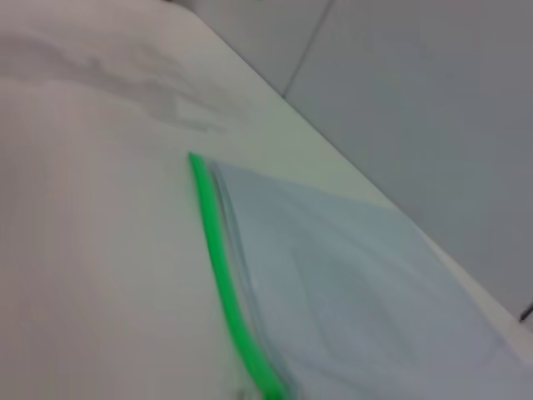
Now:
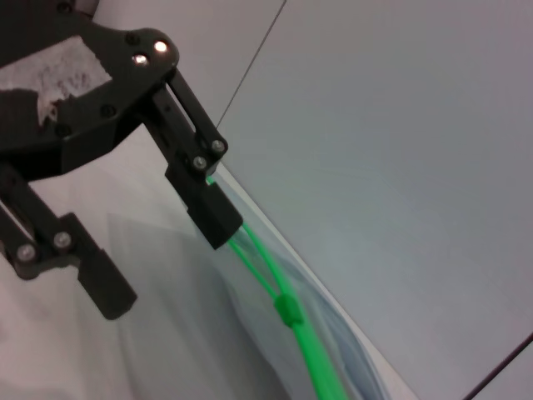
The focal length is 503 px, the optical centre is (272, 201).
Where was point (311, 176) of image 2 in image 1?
[385, 110]
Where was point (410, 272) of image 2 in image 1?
[486, 187]
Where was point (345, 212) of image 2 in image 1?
[420, 139]
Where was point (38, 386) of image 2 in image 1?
[173, 242]
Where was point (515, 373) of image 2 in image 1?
out of view
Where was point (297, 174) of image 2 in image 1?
[372, 111]
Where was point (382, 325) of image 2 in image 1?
[460, 241]
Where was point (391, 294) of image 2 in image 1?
[468, 211]
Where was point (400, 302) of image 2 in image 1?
[478, 217]
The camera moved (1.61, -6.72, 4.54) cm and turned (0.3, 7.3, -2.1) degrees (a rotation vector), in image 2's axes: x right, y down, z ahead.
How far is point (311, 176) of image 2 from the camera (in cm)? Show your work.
In image 1: (385, 110)
Lens distortion: small
Without the rotation = (385, 110) rotated by (-0.3, -7.3, 2.1) degrees = (322, 118)
Shift in y = 118 - 176 = -58 px
Pixels from centre = 118 - 201 = -83 px
Depth = (focal length * move down - pixels from centre * move ahead) / shift = (503 * (-6.72) - (-83) * 4.54) / (-58) = (-3380.16 - (-376.82)) / (-58) = -3003.34 / (-58) = 51.8 cm
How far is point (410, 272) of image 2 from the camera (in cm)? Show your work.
In image 1: (486, 187)
Lens distortion: small
Without the rotation = (486, 187) rotated by (-0.3, -7.3, 2.1) degrees = (414, 197)
Shift in y = 197 - 272 = -75 px
Pixels from centre = 197 - 201 = -4 px
Depth = (focal length * move down - pixels from centre * move ahead) / shift = (503 * (-6.72) - (-4) * 4.54) / (-75) = (-3380.16 - (-18.16)) / (-75) = -3362 / (-75) = 44.8 cm
